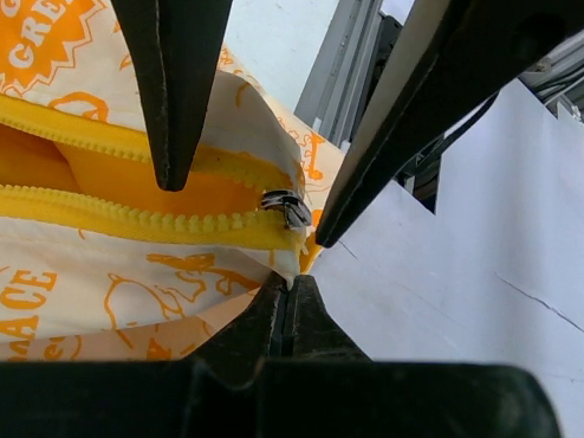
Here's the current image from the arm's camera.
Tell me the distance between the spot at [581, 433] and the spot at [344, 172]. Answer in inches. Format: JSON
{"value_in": 18.9}

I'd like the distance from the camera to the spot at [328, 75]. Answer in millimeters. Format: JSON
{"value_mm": 416}

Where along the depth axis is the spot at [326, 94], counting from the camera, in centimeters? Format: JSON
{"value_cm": 40.4}

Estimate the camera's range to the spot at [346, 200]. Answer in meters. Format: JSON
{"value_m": 0.112}

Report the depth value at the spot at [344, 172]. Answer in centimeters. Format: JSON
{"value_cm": 11.9}

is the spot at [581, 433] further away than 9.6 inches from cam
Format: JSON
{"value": true}

